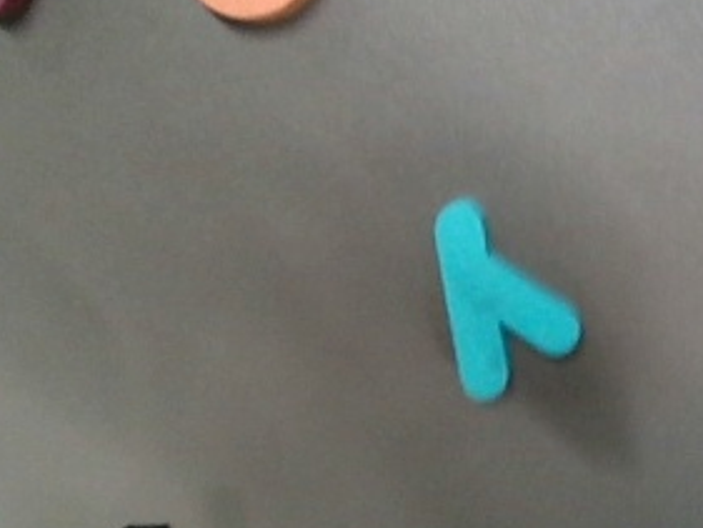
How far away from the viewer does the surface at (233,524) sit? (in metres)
It's roughly 0.195 metres from the lens.
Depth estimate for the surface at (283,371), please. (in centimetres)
It's 18.7 centimetres away.
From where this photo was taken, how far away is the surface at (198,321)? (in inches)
Looks like 7.4 inches.
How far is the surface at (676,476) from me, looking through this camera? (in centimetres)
It's about 17.5 centimetres away.
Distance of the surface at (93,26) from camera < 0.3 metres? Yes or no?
Yes
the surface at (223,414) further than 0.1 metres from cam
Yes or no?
Yes
